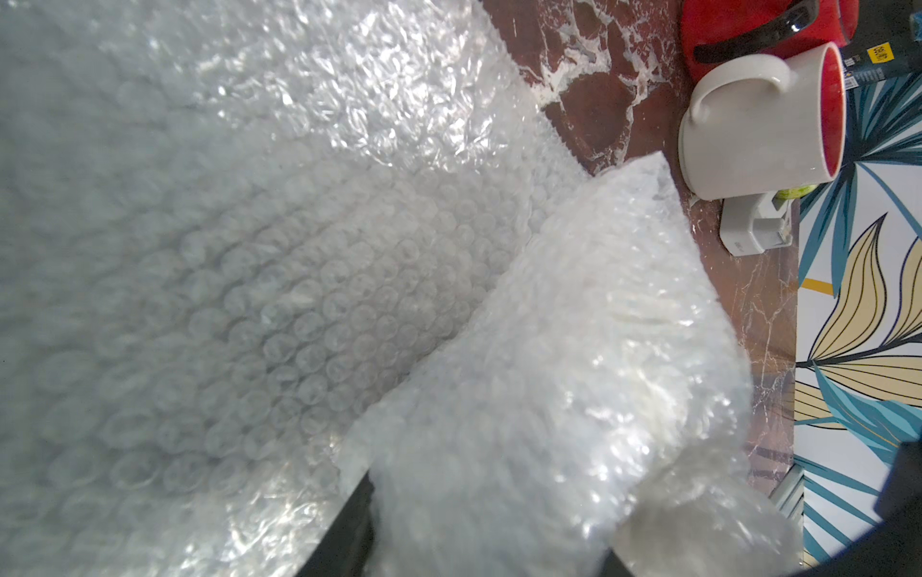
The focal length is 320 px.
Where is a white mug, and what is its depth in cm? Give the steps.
Position in the image: (763, 121)
Edge pixels: (752, 54), (772, 191)
Apparent span = sqrt((772 - 752)^2 + (191 - 54)^2) = 138 px
Real span ≈ 9.4 cm
Depth = focal length * real span / apparent span = 320 * 9.4 / 138 = 21.8 cm
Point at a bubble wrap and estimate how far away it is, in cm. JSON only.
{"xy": [283, 177], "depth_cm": 10.7}
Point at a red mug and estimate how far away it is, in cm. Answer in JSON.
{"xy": [728, 29], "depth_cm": 23.2}
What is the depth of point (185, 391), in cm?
9.8
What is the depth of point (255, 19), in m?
0.102
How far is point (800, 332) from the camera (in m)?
0.532
